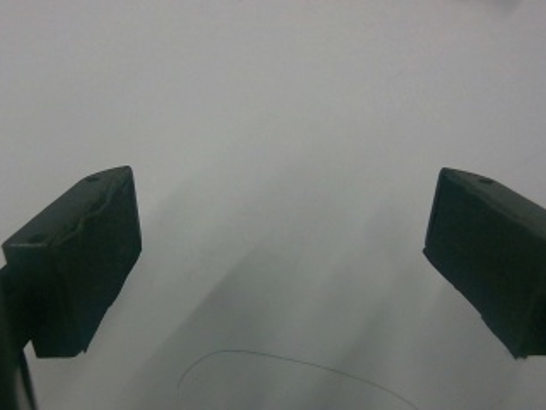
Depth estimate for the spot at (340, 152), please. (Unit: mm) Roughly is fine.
152 millimeters
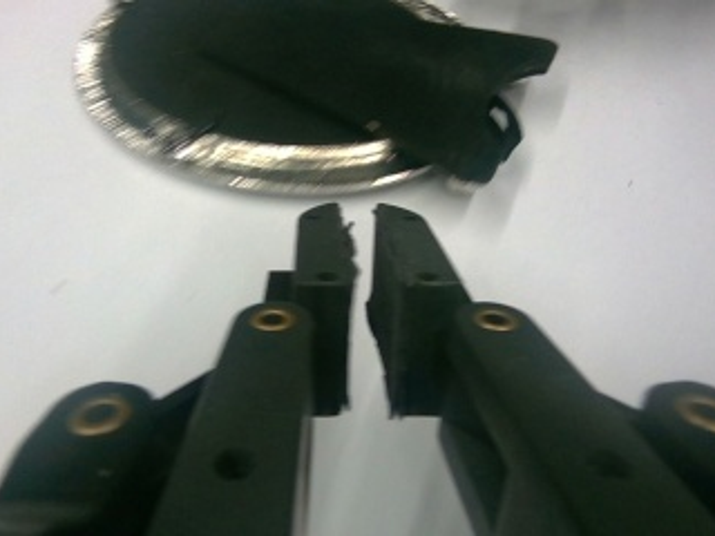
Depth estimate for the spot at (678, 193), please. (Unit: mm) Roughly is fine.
162 millimeters
